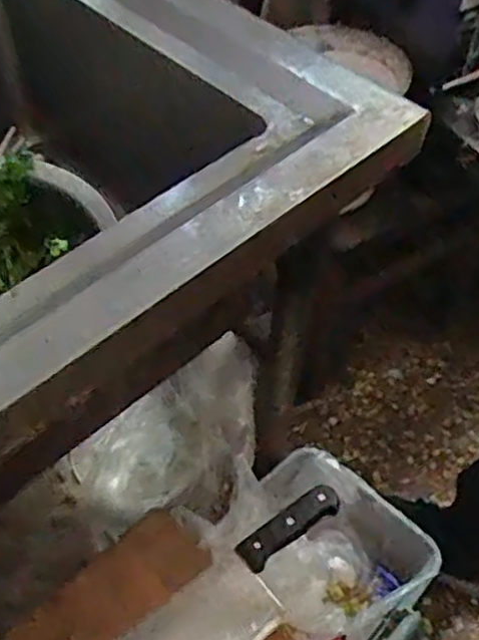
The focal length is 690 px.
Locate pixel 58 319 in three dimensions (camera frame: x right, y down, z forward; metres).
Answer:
(-0.112, 0.000, 0.425)

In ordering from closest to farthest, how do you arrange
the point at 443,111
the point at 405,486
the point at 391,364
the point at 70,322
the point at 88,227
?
the point at 70,322, the point at 88,227, the point at 443,111, the point at 405,486, the point at 391,364

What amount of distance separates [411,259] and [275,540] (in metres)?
0.699

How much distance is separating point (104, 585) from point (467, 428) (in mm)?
858

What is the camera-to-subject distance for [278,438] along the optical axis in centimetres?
126.1

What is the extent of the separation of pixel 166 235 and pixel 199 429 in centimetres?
59.4

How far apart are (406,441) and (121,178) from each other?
677 millimetres

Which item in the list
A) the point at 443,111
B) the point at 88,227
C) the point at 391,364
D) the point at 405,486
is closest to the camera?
the point at 88,227

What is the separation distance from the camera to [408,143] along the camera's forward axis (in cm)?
56.7

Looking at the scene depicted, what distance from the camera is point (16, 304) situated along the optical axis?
0.443m

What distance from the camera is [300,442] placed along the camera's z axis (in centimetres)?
125.4

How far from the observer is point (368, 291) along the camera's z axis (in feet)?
3.979

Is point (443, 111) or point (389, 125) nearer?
point (389, 125)

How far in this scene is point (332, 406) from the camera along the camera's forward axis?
128.8 centimetres

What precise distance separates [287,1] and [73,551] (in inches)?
34.78

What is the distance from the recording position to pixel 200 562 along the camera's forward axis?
0.628m

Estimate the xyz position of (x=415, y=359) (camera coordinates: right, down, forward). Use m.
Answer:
(0.343, 0.079, 1.356)

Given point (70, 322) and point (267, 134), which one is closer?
point (70, 322)

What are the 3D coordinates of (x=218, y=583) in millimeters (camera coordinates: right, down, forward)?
(-19, 241, 611)

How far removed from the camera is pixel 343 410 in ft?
4.221

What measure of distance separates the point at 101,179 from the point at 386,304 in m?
0.545

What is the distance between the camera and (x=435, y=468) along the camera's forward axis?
3.983 feet

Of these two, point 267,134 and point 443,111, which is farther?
point 443,111
